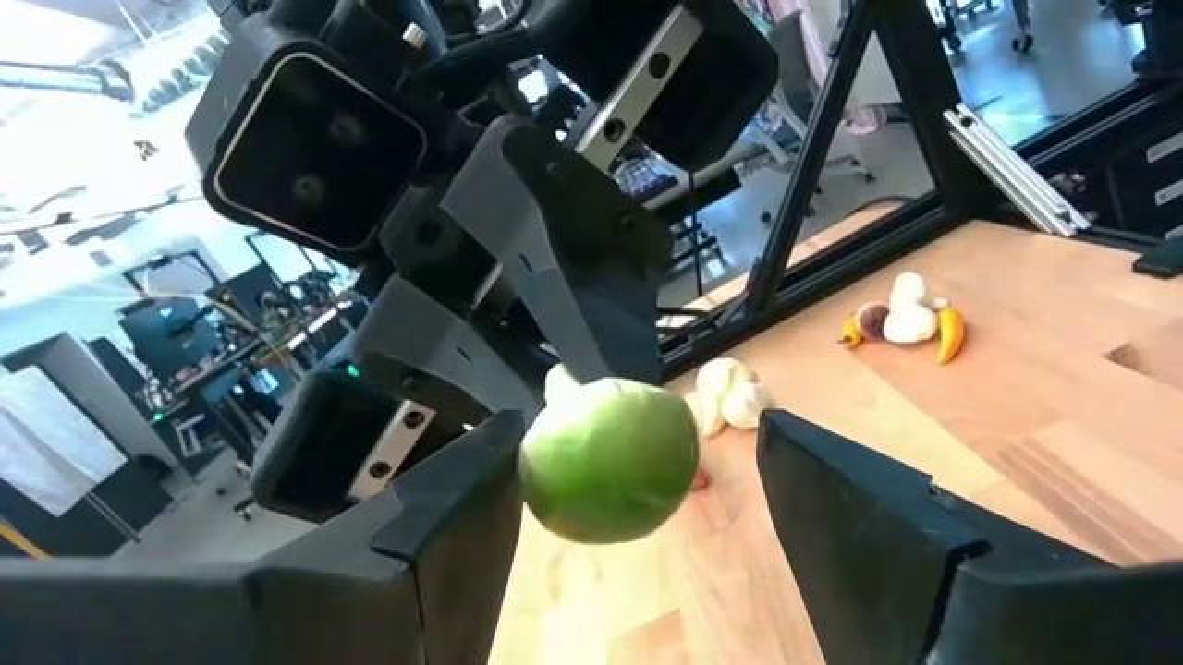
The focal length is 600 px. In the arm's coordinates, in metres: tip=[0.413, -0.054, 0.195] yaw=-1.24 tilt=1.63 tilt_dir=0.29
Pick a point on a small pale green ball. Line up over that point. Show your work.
Small pale green ball: at (610, 460)
Going straight down, the gripper lands at: (651, 442)
Gap right in the picture: about -0.004 m
Gap up in the picture: about -0.019 m
Picture right, in the arm's axes = (cos(yaw), sin(yaw)) = (cos(-1.24), sin(-1.24)) = (0.325, -0.946)
Picture up, in the arm's axes = (-sin(yaw), cos(yaw)) = (0.946, 0.325)
Move = gap right * picture right + gap up * picture up = -0.004 * (0.325, -0.946) + (-0.019) * (0.946, 0.325) = (-0.019, -0.002) m
Target = tip + move = (0.413, -0.054) + (-0.019, -0.002) = (0.394, -0.056) m
Length of the move = sqrt((-0.019)^2 + (-0.002)^2) = 0.019 m
Lined up to begin with (within 0.02 m)? 0.019 < 0.02, so yes
